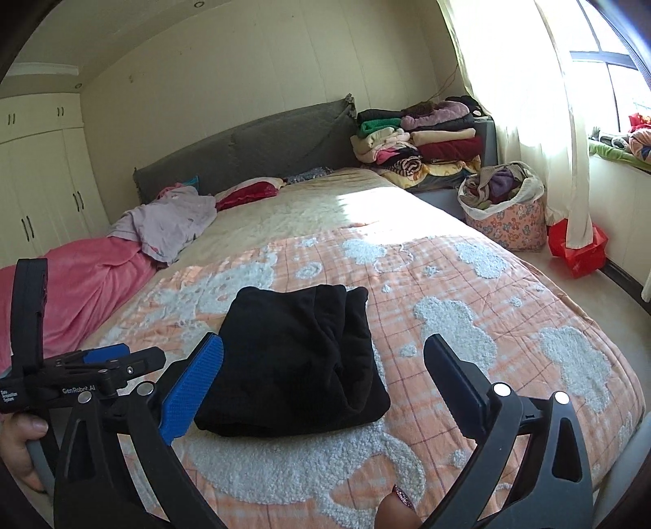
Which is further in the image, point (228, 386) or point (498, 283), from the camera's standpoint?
point (498, 283)

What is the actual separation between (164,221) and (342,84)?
1.957 m

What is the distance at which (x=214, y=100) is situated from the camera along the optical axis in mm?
1800

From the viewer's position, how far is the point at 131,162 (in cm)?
186.6

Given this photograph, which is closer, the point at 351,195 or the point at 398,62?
the point at 351,195

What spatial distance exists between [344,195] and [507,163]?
1.104 meters

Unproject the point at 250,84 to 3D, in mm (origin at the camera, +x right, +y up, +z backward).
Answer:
(-677, 1691, -1792)

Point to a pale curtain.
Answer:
(541, 122)

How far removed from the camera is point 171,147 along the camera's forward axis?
6.227ft

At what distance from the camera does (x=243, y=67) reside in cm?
170.8

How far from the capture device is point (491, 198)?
1139 millimetres

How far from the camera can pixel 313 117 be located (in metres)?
1.826

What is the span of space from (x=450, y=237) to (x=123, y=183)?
2.938m

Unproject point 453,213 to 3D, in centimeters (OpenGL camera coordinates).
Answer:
(89.6, 37.2, -153.3)

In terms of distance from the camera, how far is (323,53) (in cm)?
172.9

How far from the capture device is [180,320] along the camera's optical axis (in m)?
0.461

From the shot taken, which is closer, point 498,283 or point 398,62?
point 498,283

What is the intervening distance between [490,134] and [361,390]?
187.0cm
